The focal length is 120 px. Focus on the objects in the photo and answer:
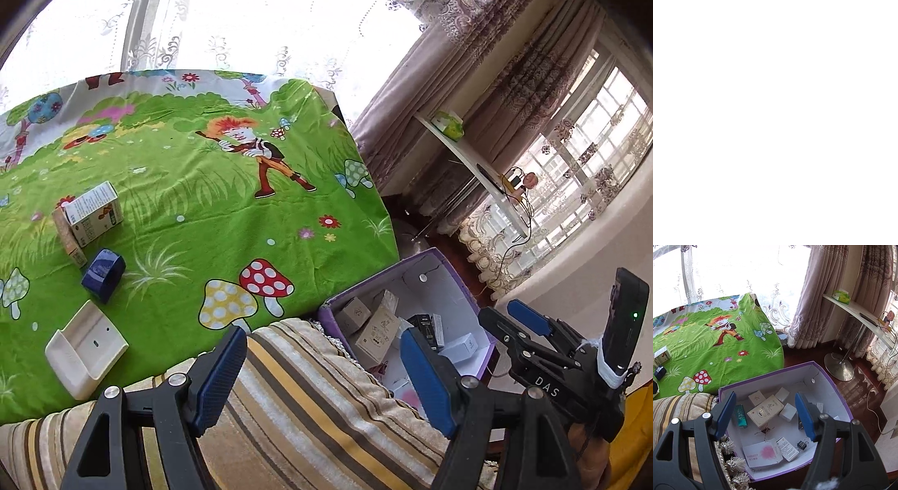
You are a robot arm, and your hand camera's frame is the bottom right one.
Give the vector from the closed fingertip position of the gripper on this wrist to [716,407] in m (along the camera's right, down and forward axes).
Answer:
(-0.040, 0.004, -0.046)

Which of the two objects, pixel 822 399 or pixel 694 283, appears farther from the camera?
pixel 694 283

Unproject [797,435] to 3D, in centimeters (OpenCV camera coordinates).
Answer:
(7.2, 20.9, 31.1)

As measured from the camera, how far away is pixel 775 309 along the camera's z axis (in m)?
0.950

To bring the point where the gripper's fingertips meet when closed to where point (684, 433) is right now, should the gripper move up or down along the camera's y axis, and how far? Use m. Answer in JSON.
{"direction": "down", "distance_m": 0.018}

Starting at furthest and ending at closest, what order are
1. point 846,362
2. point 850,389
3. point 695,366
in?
1. point 846,362
2. point 850,389
3. point 695,366

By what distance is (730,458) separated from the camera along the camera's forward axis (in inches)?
6.05

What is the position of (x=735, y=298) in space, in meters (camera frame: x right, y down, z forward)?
(-0.249, -0.444, 0.613)

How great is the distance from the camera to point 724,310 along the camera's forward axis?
0.551 m

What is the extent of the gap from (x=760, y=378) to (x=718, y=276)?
722 mm

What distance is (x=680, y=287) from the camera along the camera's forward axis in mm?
441

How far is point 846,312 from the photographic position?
1121 mm

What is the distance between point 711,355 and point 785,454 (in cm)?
37.2

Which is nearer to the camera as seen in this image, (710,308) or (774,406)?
(774,406)

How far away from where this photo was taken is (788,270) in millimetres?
659

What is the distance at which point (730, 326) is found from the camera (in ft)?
1.511

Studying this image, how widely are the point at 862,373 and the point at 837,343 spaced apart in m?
0.575

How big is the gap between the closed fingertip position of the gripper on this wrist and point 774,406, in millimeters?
205

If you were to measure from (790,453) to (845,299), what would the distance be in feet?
3.332

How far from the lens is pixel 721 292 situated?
59.8 cm

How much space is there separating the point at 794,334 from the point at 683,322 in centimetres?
93.6

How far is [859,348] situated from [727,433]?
1612 mm

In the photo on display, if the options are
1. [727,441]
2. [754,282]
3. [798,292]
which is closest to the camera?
[727,441]

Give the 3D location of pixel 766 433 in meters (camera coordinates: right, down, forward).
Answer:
(-0.023, 0.189, 0.294)

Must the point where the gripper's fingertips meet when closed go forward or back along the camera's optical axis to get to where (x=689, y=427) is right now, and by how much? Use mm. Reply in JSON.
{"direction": "back", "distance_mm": 73}

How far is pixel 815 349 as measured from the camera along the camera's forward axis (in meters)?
1.372

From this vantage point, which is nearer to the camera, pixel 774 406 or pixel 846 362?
pixel 774 406
